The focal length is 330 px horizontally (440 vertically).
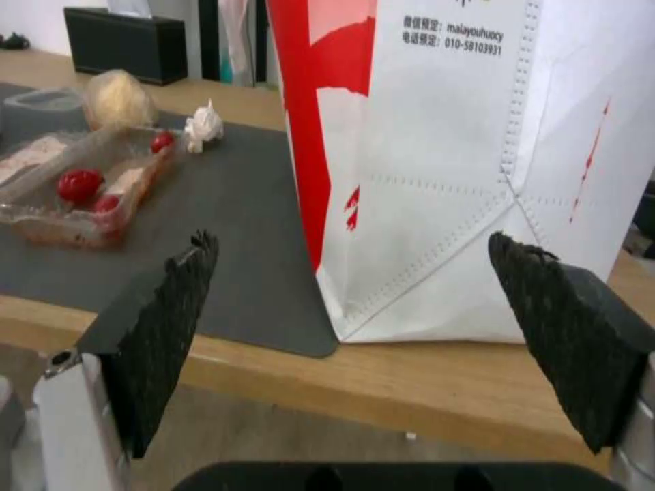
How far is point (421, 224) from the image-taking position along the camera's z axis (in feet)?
0.70

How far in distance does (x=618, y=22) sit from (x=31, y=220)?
1.393ft

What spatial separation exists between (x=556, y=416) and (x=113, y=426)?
0.25 m

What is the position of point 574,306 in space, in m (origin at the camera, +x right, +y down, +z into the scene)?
(0.066, 0.013, 0.088)

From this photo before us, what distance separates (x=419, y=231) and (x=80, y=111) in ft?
1.93

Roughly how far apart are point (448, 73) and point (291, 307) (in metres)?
0.17

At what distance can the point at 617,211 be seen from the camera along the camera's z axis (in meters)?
0.22

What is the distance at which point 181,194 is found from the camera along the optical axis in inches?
15.00

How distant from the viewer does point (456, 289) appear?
0.23 metres

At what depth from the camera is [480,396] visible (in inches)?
8.69

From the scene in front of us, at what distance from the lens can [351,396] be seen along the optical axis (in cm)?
21.5

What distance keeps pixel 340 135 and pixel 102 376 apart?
166 millimetres

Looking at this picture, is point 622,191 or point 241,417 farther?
point 241,417

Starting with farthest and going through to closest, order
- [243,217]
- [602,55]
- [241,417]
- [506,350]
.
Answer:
1. [241,417]
2. [243,217]
3. [506,350]
4. [602,55]

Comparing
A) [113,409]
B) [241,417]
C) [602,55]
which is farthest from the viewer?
[241,417]

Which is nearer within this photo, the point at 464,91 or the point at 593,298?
the point at 593,298

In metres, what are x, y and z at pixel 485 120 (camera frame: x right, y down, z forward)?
(0.093, -0.055, 0.197)

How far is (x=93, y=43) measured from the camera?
0.71 meters

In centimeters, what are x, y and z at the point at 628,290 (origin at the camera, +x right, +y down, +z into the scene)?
(30.5, 3.5, 33.5)

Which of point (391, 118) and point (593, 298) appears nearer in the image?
point (593, 298)

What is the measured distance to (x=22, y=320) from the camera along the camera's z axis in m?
0.24

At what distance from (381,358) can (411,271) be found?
0.05 metres

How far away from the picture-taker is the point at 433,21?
184 mm
